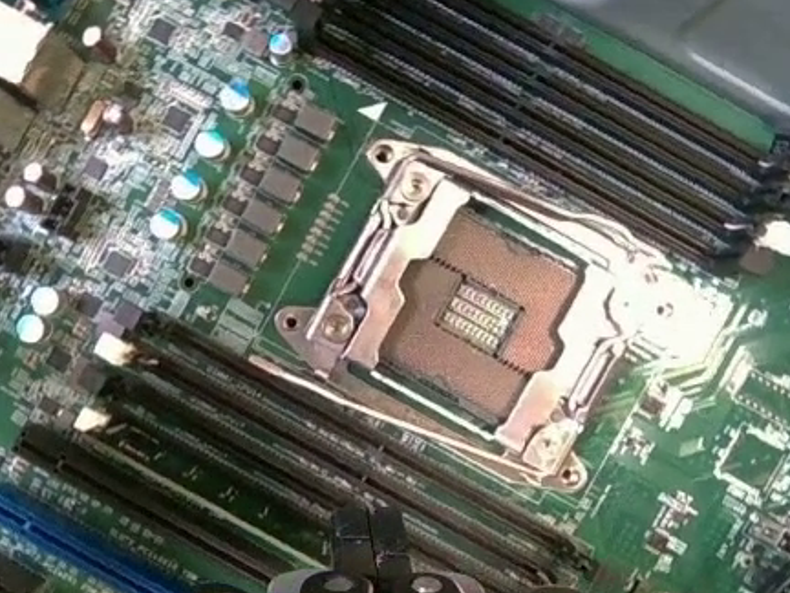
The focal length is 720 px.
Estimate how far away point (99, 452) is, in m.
0.214
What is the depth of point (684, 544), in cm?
21.0
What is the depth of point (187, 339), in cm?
20.7
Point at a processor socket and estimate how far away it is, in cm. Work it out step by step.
Position in the image: (481, 319)
Endpoints: (358, 240), (608, 382)
Size in the image = √((608 - 358)² + (382 - 240)²) = 288 px
Real size ≈ 8.2 cm
Depth = focal length · real size / size in the image = 720 · 8.2 / 288 = 20.5 cm
